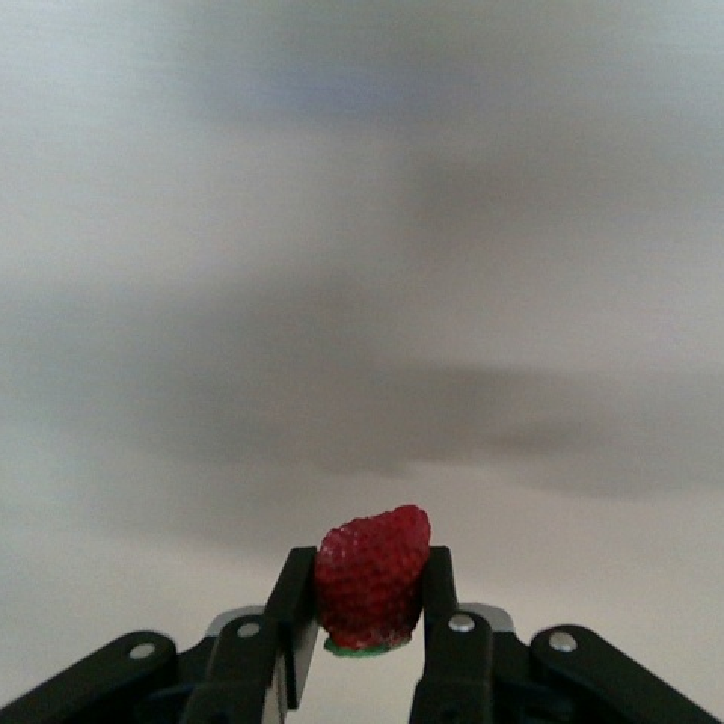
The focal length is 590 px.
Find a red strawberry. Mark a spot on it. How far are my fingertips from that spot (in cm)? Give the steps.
Where the fingertips would meet: pixel (369, 576), depth ≈ 16.4 cm
Red strawberry: pixel (368, 564), depth ≈ 13.5 cm
Ahead = object depth - fingertip depth = 13.5 - 16.4 = -2.9 cm
Right of the fingertips ≈ 0.2 cm
Down from the fingertips ≈ -1.3 cm
Total distance = √(ahead² + right² + down²) = √((-2.9)² + 0.2² + (-1.3)²) = 3.2 cm
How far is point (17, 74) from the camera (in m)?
0.176
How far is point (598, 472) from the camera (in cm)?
20.2
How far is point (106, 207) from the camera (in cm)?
19.4
